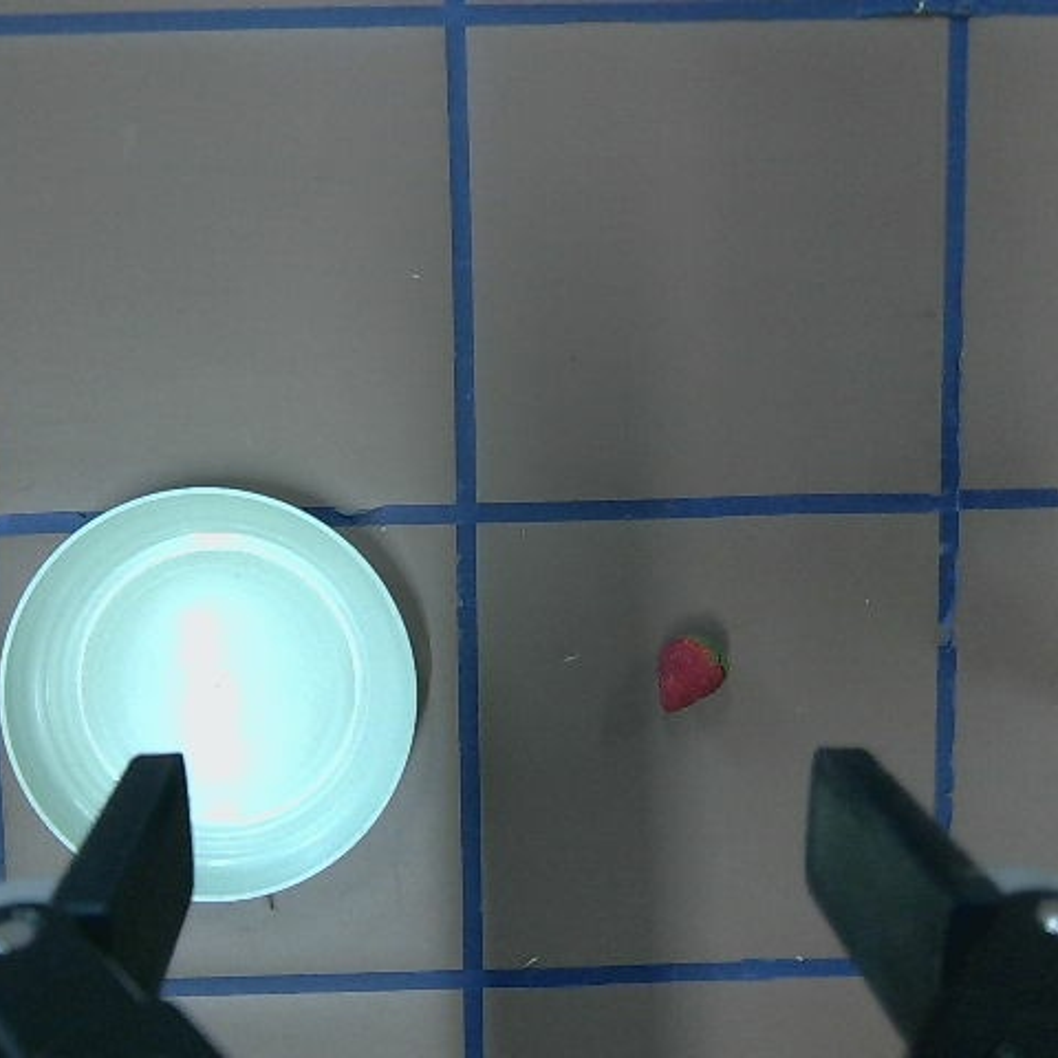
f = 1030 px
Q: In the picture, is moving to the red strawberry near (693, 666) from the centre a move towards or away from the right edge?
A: Towards
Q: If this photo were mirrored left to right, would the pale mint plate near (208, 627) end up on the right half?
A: Yes
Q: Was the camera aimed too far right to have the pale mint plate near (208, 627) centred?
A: Yes
